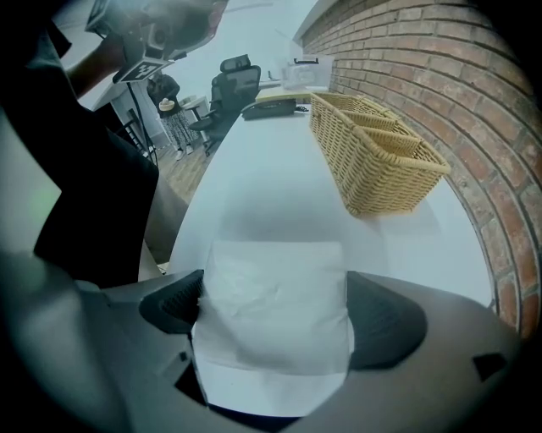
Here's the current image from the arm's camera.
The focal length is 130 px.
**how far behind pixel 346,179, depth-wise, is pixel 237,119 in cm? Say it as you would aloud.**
twenty-six centimetres

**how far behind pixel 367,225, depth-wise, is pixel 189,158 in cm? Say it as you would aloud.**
one hundred sixty-eight centimetres

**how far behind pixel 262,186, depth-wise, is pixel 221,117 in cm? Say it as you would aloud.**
one hundred nine centimetres

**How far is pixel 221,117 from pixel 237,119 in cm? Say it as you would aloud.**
one hundred thirty centimetres

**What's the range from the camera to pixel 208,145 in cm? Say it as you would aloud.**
one hundred eighty-three centimetres

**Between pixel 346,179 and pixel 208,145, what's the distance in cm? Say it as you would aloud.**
two hundred thirty-one centimetres

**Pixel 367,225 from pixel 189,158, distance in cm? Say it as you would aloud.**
two hundred forty-six centimetres

